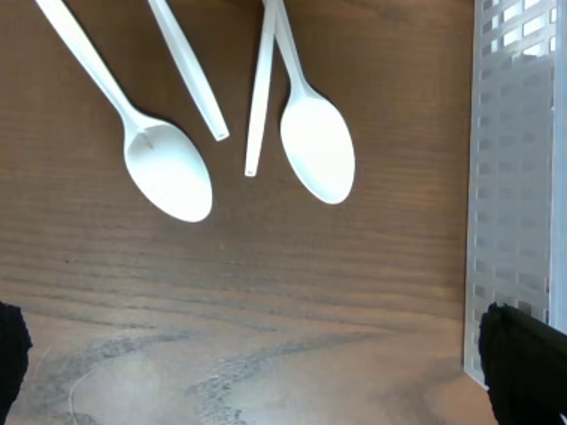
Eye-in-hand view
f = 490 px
- Sideways, where's the white utensil seen at [163, 158] compared to the fingertips? No need to be exact.
- left by 44 millimeters
- By how much should the gripper move forward to bring its tips level with the white utensil seen at [163, 158]? No need to be exact.
- 160 millimeters
